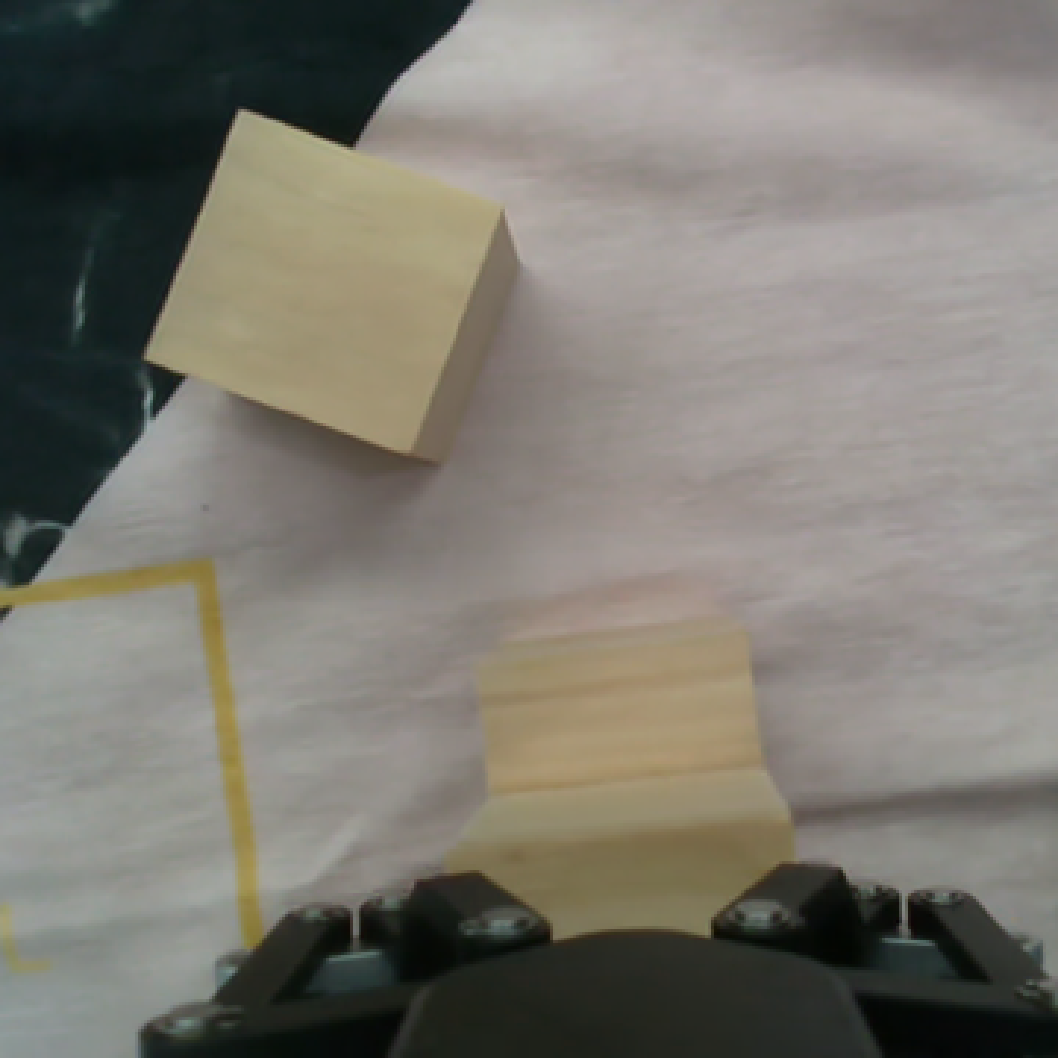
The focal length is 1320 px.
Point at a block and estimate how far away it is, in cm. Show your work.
Pixel: (348, 265)
Endpoints: (295, 412), (387, 161)
Size in pixels = √((387 - 295)² + (412 - 161)²) = 267 px
Real size ≈ 5.8 cm
Distance from the camera = focal length × real size / size in pixels = 1320 × 5.8 / 267 = 28.7 cm
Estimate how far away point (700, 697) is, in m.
0.288
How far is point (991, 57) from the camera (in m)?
0.349
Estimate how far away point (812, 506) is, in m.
0.348
